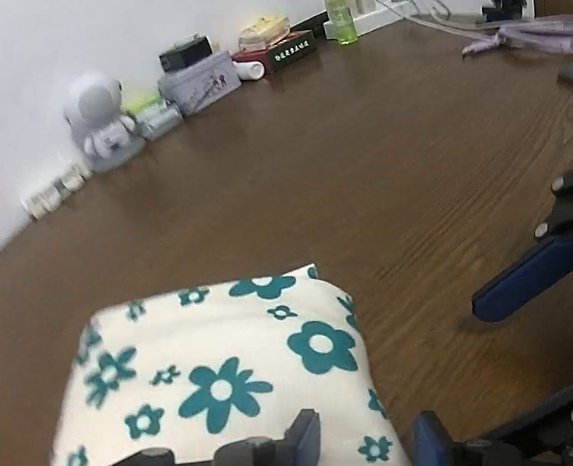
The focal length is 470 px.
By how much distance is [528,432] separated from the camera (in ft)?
0.38

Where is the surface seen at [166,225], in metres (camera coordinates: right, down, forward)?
(-0.104, -0.009, 0.404)

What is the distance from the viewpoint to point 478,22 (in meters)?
0.59

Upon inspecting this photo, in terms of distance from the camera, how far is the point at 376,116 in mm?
429

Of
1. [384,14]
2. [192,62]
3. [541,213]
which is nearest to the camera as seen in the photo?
[541,213]

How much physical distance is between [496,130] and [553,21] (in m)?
0.31

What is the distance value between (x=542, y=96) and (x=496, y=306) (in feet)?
0.90

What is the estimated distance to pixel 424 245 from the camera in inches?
10.31

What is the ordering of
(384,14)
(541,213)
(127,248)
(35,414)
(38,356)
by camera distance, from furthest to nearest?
1. (384,14)
2. (127,248)
3. (38,356)
4. (35,414)
5. (541,213)

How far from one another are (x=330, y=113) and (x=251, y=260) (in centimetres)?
22.2

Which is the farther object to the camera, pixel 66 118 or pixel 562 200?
pixel 66 118

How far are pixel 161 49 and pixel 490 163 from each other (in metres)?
0.56

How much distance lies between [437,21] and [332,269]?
55.6 centimetres

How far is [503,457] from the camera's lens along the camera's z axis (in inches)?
3.29

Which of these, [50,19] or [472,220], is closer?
[472,220]

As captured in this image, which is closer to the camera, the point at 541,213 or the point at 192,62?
the point at 541,213

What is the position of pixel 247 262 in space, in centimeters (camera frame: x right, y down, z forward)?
(-2.6, 1.9, 31.2)

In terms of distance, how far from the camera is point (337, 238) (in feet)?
0.97

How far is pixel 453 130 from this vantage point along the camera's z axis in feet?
1.19

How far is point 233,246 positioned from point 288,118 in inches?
8.41

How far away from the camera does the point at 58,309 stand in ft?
1.22

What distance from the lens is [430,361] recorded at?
7.81 inches

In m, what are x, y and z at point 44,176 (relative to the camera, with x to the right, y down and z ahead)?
(-0.352, -0.092, 0.618)
